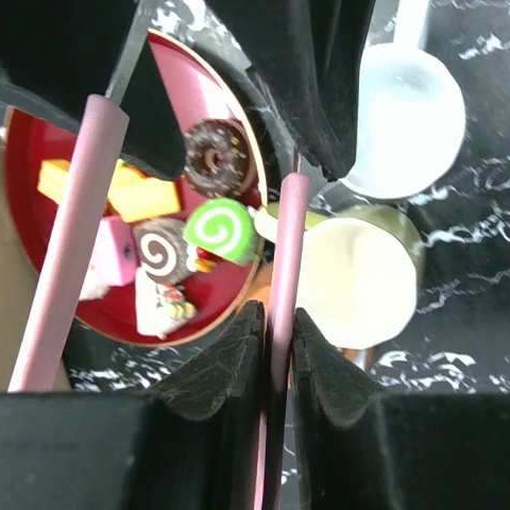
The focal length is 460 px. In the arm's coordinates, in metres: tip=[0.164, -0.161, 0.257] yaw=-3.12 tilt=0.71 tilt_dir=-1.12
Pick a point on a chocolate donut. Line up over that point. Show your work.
Chocolate donut: pixel (217, 156)
Where the gripper would land: (354, 238)
Offset right in the image: about -0.138 m
Offset up in the image: about 0.044 m
Image right, in the arm's axes = (cos(yaw), sin(yaw)) = (cos(-3.12), sin(-3.12)) = (-1.000, -0.022)
Image up, in the arm's axes = (-sin(yaw), cos(yaw)) = (0.022, -1.000)
Move = offset right * image right + offset up * image up = -0.138 * (-1.000, -0.022) + 0.044 * (0.022, -1.000) = (0.139, -0.041) m
Target = tip + move = (0.164, -0.161) + (0.139, -0.041) = (0.303, -0.202) m
Length of the move = sqrt(0.139^2 + (-0.041)^2) = 0.145 m
Lined up before moving (within 0.02 m)? 0.145 >= 0.02, so no
